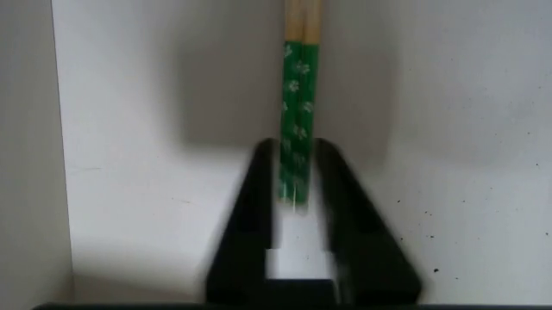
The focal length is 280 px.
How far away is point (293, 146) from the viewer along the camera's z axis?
0.413 ft

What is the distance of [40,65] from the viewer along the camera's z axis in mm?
123

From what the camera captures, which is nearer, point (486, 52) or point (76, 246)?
point (486, 52)

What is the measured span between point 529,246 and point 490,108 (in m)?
0.091

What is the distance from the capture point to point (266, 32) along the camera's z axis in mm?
125

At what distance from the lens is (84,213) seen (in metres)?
0.157

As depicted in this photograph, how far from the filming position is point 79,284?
17.5 cm

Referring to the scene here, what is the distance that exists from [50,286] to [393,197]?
0.194 metres

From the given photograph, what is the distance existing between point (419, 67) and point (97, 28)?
145 mm

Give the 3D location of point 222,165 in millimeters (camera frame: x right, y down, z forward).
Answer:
(-27, 6, 146)

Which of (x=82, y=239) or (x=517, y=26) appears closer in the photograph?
(x=517, y=26)

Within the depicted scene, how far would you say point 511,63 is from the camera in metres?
0.124

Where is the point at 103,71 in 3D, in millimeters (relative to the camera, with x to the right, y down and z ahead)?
(-80, -39, 131)

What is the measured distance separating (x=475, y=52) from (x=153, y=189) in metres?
0.168

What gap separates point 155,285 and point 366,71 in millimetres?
172

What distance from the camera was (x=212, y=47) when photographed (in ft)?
0.419

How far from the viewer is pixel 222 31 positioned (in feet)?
0.410

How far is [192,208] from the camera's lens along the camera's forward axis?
15.4cm

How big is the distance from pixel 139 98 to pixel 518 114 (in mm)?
181

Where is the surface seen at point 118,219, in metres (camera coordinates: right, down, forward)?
(-0.088, 0.037, 0.158)
